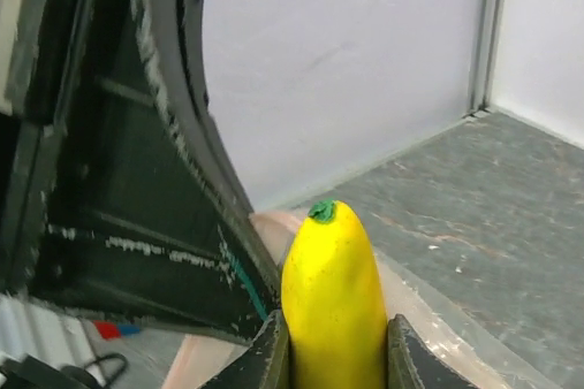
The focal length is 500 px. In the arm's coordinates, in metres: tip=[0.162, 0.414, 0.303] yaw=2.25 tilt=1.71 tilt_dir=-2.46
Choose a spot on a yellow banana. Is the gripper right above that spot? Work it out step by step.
Yellow banana: pixel (332, 299)
Going straight down, the gripper lands at: (343, 322)
Error right in the picture ≈ -0.001 m
Error up in the picture ≈ -0.020 m (measured parallel to the ground, though from here the point appears above the landing spot)
Picture right, in the arm's axes = (cos(yaw), sin(yaw)) = (cos(2.25), sin(2.25)) = (-0.628, 0.778)
Picture up, in the arm's axes = (-sin(yaw), cos(yaw)) = (-0.778, -0.628)
Move = error right × picture right + error up × picture up = -0.001 × (-0.628, 0.778) + (-0.020) × (-0.778, -0.628) = (0.016, 0.012) m
Goal = tip + move = (0.162, 0.414) + (0.016, 0.012) = (0.178, 0.426) m
Length of the move = √(0.016² + 0.012²) = 0.02000 m
Lined up (within 0.02 m)? 0.02000 ≥ 0.02, so no
